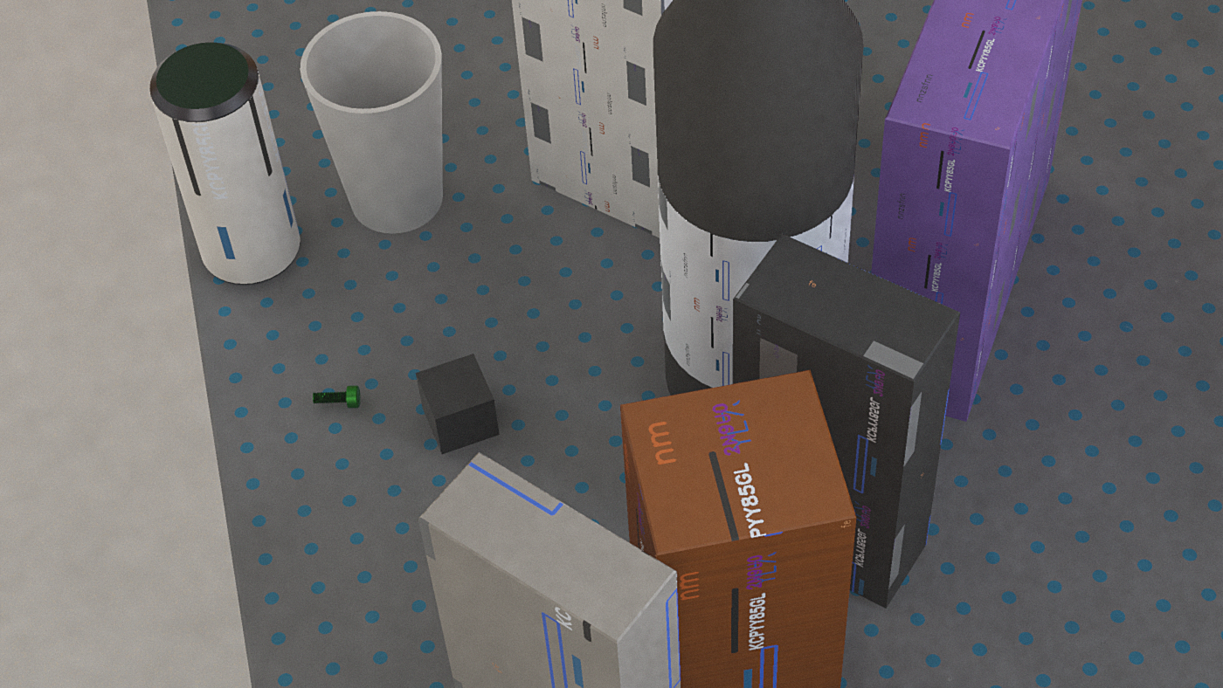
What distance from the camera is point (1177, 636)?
96.1 cm

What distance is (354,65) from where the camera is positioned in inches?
43.19

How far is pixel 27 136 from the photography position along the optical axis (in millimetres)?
2180

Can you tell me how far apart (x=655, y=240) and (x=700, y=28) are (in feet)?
0.920

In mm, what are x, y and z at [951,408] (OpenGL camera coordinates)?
(168, -32, -1032)

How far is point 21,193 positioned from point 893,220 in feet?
4.596

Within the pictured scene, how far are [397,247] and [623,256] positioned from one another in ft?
0.399

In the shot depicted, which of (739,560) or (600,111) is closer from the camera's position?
(739,560)

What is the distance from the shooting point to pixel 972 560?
0.990 metres

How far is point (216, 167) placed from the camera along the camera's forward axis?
1031 mm

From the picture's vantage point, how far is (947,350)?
0.860 metres

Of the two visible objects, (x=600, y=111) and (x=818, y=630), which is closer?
(x=818, y=630)

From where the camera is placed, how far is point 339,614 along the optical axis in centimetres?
98.7

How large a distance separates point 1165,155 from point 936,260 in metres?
0.250

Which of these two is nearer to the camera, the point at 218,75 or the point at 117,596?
the point at 218,75

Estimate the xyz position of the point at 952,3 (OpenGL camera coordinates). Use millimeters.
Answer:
(151, 151, -929)

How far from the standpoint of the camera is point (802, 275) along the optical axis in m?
0.865
